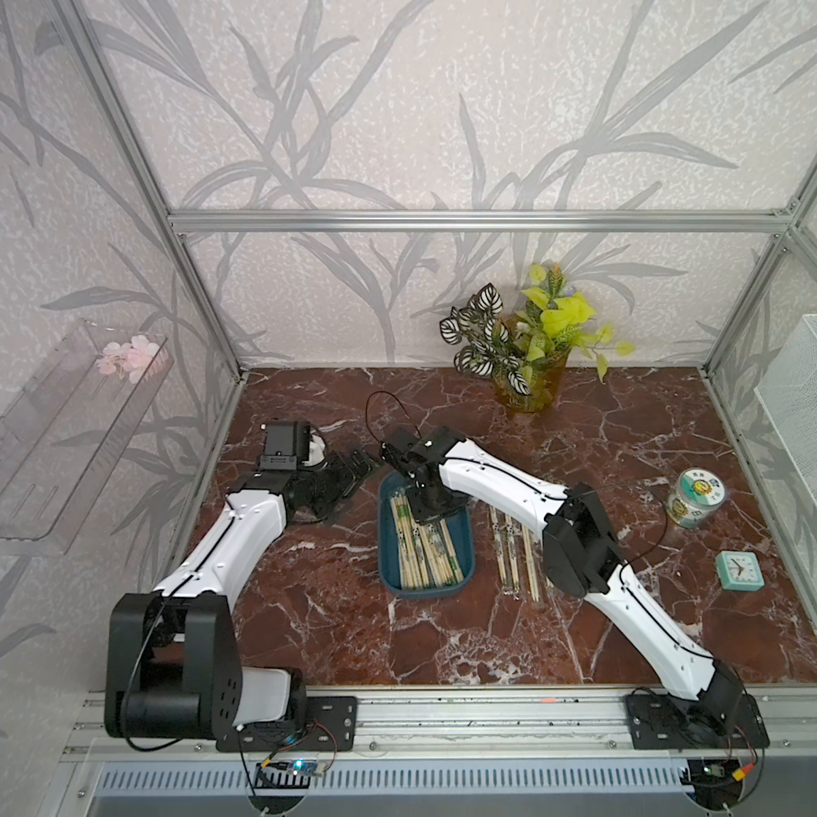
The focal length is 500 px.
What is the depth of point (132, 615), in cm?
42.5
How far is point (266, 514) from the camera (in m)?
0.578
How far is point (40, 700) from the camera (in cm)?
69.1
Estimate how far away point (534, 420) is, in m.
1.139
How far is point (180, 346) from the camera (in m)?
1.051
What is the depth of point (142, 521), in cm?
91.9
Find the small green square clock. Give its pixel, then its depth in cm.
(736, 571), 88.2 cm
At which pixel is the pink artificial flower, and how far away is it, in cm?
(142, 360), 77.0 cm
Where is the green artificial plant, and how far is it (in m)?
(532, 346), 0.969 m
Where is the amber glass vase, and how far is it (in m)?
(542, 379), 1.184 m
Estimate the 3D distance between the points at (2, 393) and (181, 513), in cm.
46.0
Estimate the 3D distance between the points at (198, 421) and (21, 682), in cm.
57.0
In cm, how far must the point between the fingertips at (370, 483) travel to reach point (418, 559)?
16.7
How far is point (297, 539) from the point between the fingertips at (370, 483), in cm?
20.0
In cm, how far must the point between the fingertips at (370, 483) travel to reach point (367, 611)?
21.7
